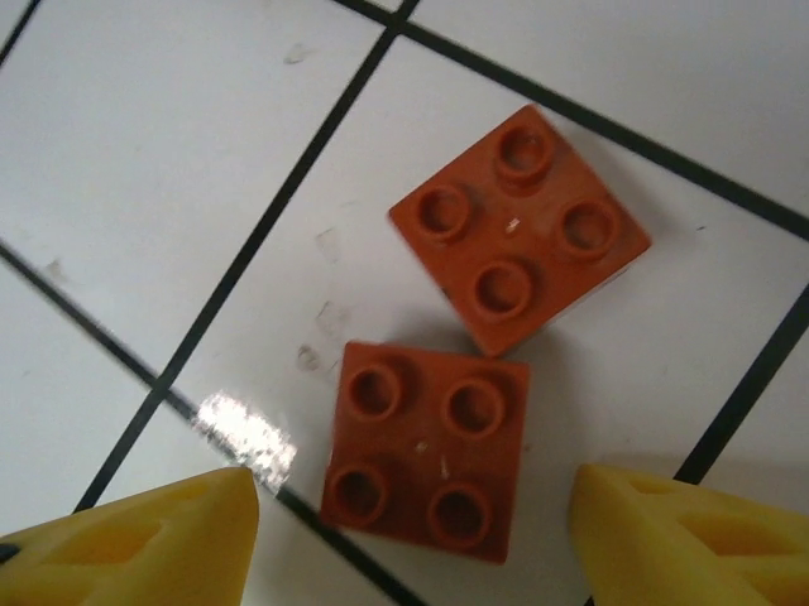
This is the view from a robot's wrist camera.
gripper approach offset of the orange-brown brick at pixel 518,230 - 1.3 centimeters
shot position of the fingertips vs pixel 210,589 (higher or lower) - higher
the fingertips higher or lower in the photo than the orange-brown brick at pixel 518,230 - lower
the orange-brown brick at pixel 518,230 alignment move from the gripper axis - 1.7 centimeters right and 4.7 centimeters up
